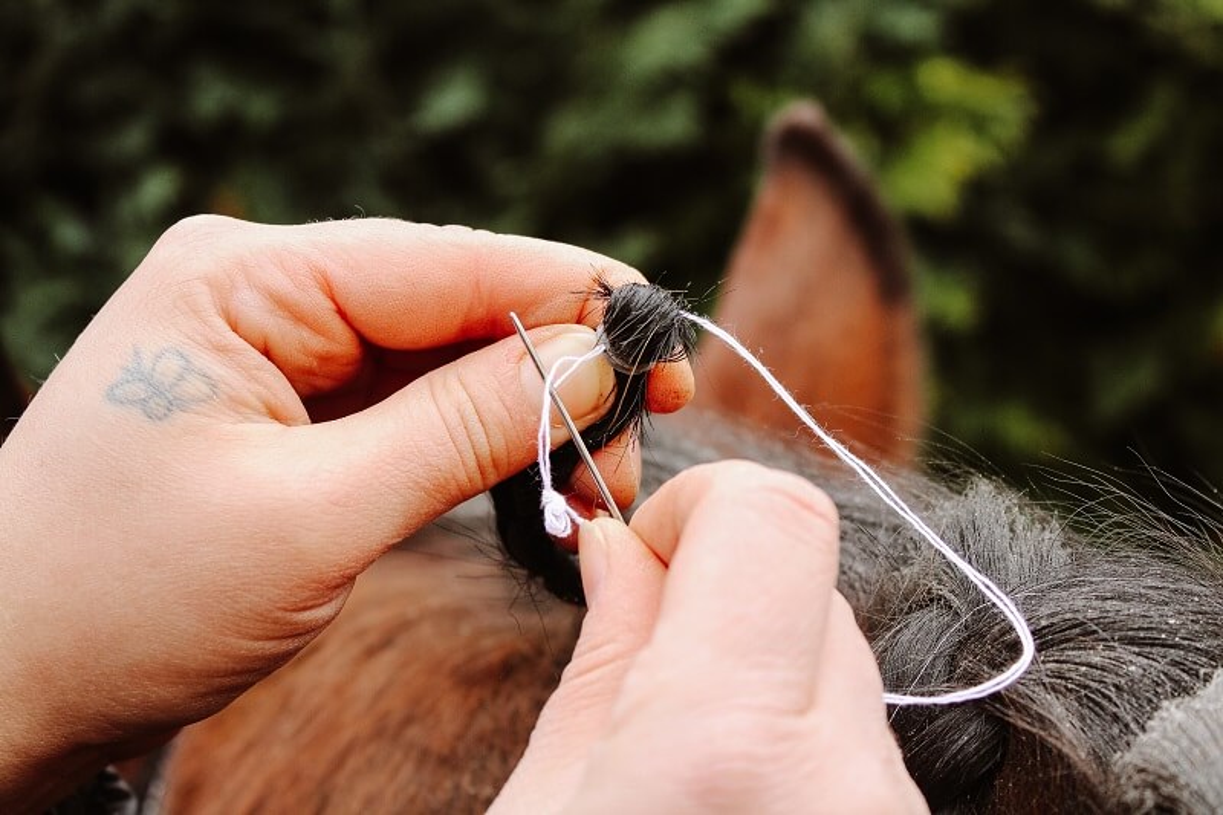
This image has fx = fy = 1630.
From this vantage point, how far off is the sewing needle? Measure in m. Leave out the unit.
0.310
